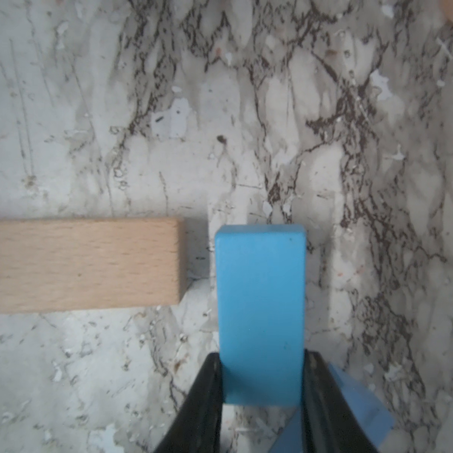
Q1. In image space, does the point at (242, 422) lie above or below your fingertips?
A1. In the picture, the point at (242, 422) is below the fingertips.

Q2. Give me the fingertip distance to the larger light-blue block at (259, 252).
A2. Looks like 45 mm.

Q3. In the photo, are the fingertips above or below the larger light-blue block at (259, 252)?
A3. In the photo, the fingertips are below the larger light-blue block at (259, 252).

